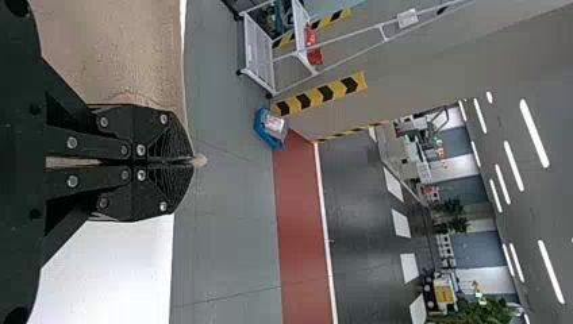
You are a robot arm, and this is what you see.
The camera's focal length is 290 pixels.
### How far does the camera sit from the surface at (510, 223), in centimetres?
912.9 centimetres

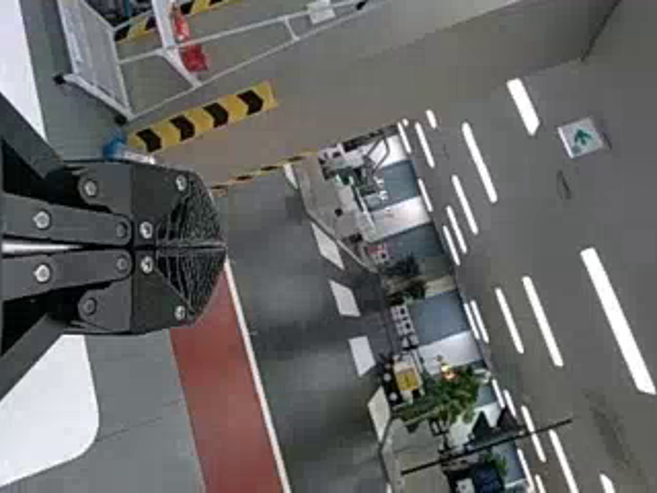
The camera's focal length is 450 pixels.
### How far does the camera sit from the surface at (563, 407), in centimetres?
624.4 centimetres

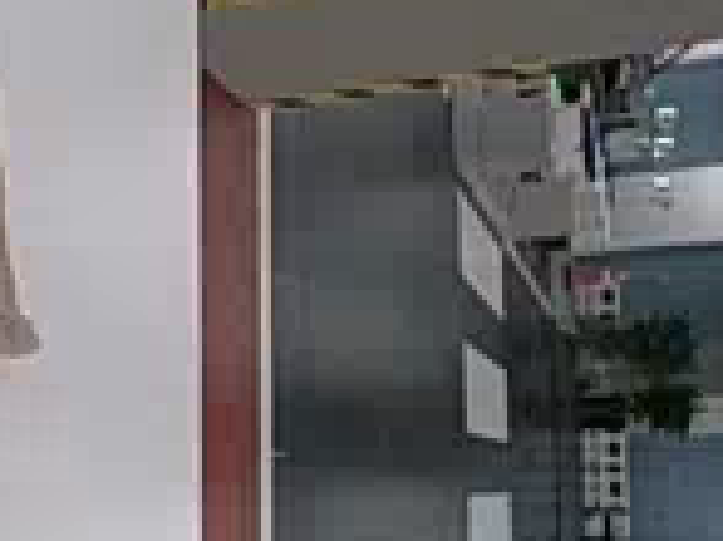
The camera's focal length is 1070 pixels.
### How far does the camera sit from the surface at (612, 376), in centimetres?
1381.3 centimetres

